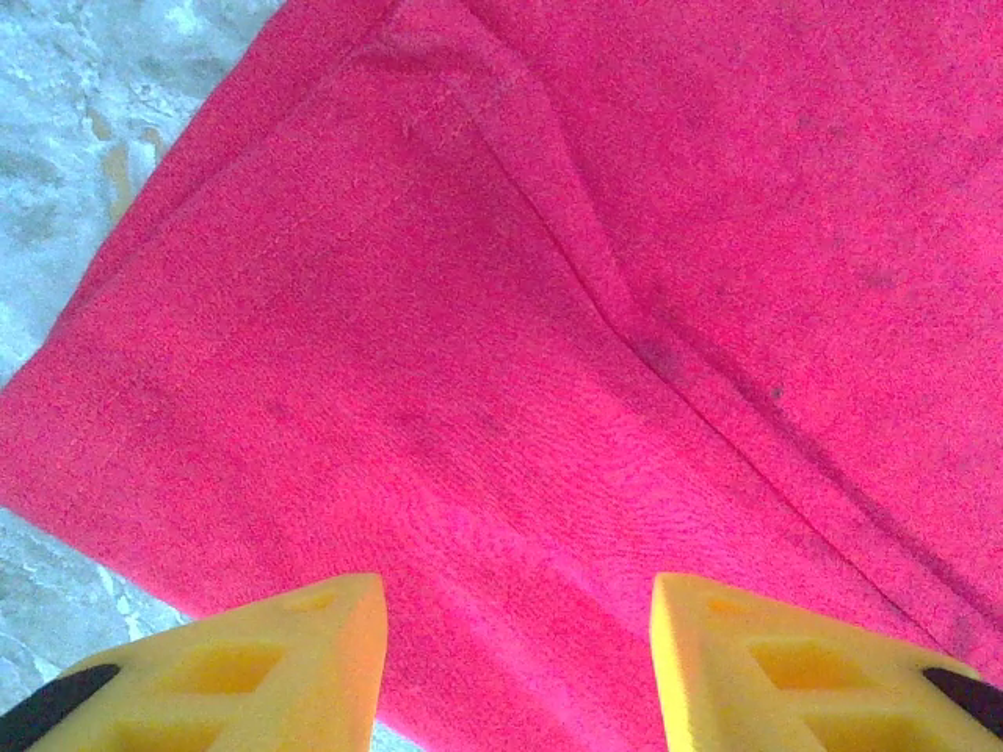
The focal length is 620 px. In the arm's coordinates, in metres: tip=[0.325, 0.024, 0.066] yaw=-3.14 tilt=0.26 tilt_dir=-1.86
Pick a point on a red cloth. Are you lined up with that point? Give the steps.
Red cloth: at (510, 306)
Where the gripper would land: (500, 486)
Error right in the picture ≈ 0.003 m
Error up in the picture ≈ 0.041 m
Picture right, in the arm's axes = (cos(yaw), sin(yaw)) = (cos(-3.14), sin(-3.14)) = (-1.000, -0.002)
Picture up, in the arm's axes = (-sin(yaw), cos(yaw)) = (0.002, -1.000)
Move = error right * picture right + error up * picture up = 0.003 * (-1.000, -0.002) + 0.041 * (0.002, -1.000) = (-0.003, -0.041) m
New position = tip + move = (0.325, 0.024) + (-0.003, -0.041) = (0.322, -0.017) m
Distance to move = sqrt((-0.003)^2 + (-0.041)^2) = 0.041 m
Lined up (within 0.02 m)? 0.041 >= 0.02, so no
